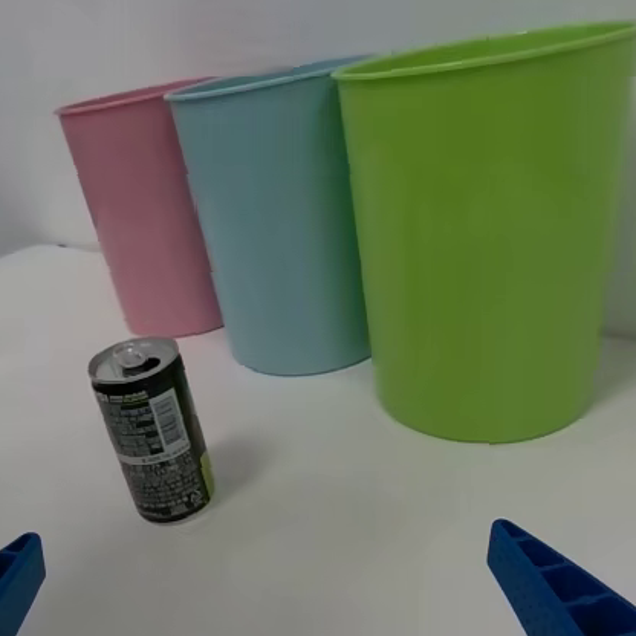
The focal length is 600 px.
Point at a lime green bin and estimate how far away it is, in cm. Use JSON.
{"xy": [486, 211], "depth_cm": 30.7}
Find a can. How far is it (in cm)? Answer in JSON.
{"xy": [146, 398], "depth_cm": 32.3}
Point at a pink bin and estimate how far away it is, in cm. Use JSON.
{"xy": [130, 167], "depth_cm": 51.1}
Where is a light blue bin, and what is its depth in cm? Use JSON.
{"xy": [269, 188], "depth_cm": 41.7}
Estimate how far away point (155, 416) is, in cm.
32.9
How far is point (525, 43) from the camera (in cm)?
37.6
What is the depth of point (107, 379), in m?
0.324
